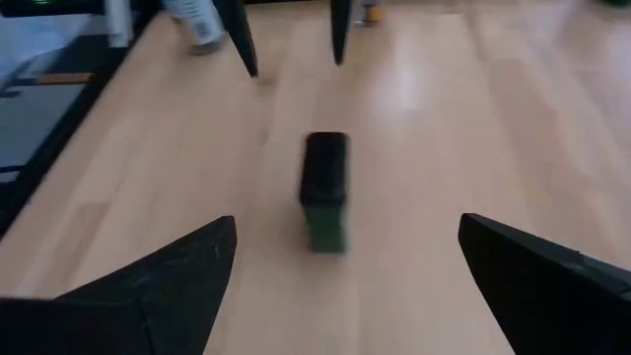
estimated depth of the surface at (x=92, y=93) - 412 millimeters.
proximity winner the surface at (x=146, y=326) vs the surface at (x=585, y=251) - The surface at (x=146, y=326).
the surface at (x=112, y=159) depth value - 340 millimeters.
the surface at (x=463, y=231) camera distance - 105 millimeters.
